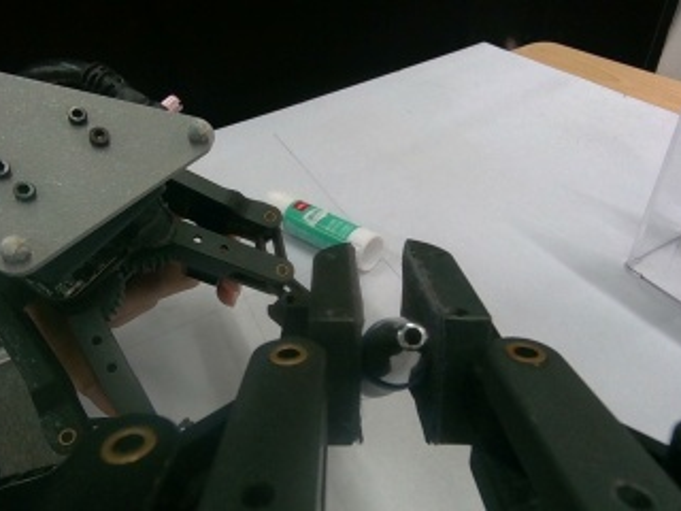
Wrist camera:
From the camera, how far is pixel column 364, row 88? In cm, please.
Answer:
52
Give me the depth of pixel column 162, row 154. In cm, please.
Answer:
13
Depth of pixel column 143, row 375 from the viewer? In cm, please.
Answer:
26
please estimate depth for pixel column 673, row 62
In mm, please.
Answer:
1590
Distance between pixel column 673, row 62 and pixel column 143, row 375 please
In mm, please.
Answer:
1974
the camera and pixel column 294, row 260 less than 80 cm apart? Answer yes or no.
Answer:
Yes
